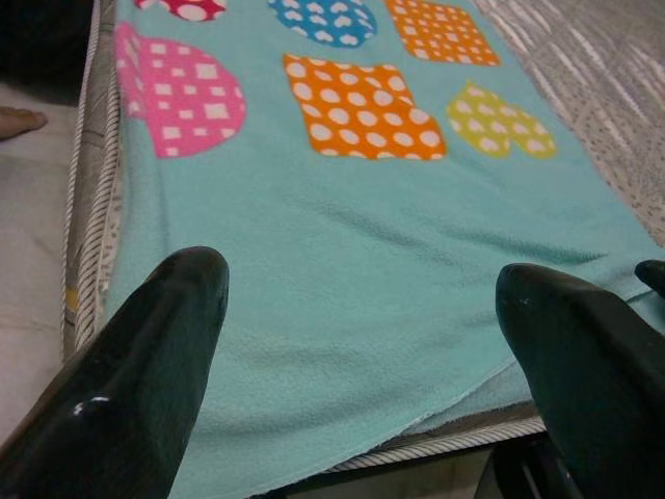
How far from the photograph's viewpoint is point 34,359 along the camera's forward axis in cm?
63.3

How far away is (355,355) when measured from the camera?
264 millimetres

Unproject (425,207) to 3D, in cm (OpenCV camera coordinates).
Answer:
(7.4, -3.4, 36.0)

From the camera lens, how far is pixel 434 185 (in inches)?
14.96

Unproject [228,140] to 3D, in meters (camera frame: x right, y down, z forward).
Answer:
(-0.089, -0.087, 0.342)

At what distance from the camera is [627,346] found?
2.49 inches

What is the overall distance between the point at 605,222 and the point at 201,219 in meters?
0.380

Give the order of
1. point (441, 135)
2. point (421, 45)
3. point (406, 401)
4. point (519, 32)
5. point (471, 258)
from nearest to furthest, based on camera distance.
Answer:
point (406, 401) < point (471, 258) < point (441, 135) < point (421, 45) < point (519, 32)

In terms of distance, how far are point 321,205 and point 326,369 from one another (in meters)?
0.130

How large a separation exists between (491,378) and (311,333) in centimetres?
12.9

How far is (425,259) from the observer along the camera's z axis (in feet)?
1.065

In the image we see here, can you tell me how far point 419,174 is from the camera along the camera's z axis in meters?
0.384

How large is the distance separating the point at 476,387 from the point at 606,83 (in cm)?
57.7

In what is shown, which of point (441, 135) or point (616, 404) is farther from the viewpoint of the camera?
point (441, 135)

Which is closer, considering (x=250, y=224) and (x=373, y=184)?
(x=250, y=224)

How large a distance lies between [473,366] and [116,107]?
0.324 meters

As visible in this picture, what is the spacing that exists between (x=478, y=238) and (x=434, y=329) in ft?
0.344

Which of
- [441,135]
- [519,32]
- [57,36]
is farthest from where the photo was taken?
[57,36]

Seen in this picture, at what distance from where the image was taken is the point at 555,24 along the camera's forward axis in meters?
0.702

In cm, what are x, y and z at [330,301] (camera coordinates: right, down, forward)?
(-0.5, 3.6, 28.2)

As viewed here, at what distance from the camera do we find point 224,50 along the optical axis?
0.403m

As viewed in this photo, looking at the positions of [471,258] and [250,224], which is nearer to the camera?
[250,224]

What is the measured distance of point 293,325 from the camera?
0.265 metres
